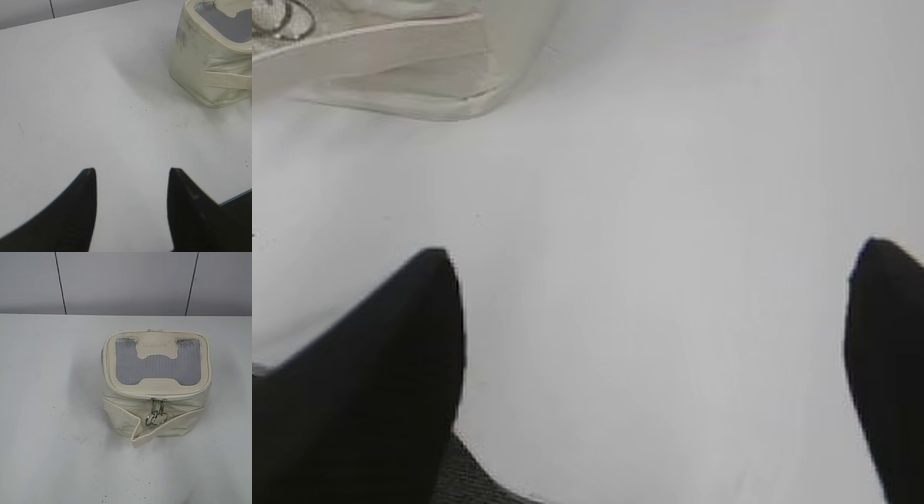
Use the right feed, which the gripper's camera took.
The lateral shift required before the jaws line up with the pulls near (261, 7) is 173 mm left.
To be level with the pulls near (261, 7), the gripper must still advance 253 mm.
